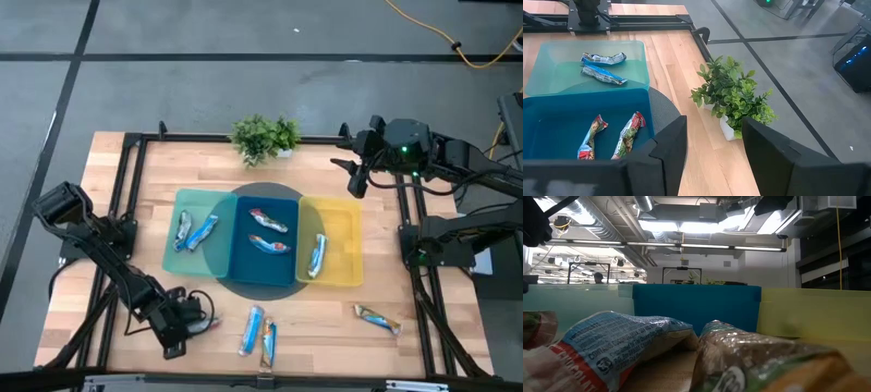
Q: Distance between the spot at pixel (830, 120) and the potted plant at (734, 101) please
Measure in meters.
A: ~1.97 metres
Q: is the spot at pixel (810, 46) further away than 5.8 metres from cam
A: no
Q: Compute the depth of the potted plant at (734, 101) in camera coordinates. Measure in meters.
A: ~0.39 metres
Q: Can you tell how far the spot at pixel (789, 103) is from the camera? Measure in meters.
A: ~1.85 metres
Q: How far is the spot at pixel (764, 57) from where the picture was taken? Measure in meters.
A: ~2.26 metres
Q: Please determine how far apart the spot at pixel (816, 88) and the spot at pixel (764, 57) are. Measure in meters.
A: ~0.71 metres
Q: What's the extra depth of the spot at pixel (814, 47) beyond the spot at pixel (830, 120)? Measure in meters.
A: ~0.88 metres
